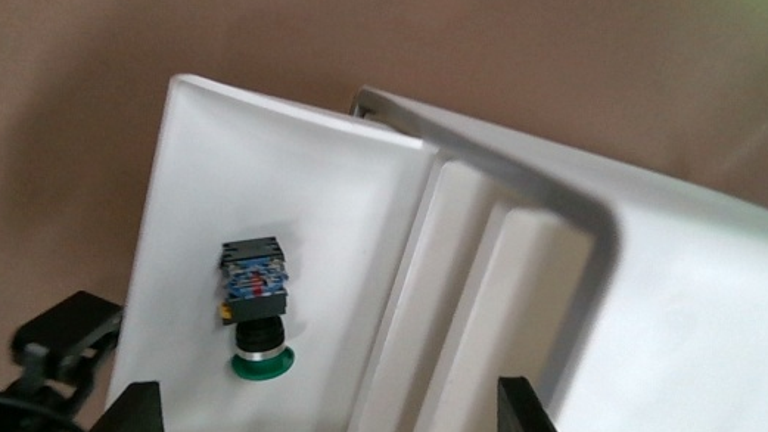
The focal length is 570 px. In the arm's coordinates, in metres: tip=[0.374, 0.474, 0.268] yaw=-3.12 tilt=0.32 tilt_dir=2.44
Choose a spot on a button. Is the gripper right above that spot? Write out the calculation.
Button: pixel (257, 313)
Where the gripper would land: (258, 150)
Gap right in the picture ≈ -0.013 m
Gap up in the picture ≈ -0.066 m
Picture right, in the arm's axes = (cos(yaw), sin(yaw)) = (cos(-3.12), sin(-3.12)) = (-1.000, -0.022)
Picture up, in the arm's axes = (-sin(yaw), cos(yaw)) = (0.022, -1.000)
Move = gap right × picture right + gap up × picture up = -0.013 × (-1.000, -0.022) + (-0.066) × (0.022, -1.000) = (0.012, 0.066) m
Target = tip + move = (0.374, 0.474) + (0.012, 0.066) = (0.386, 0.540) m
Distance to move = √(0.012² + 0.066²) = 0.067 m
Lined up (within 0.02 m)? 0.067 ≥ 0.02, so no
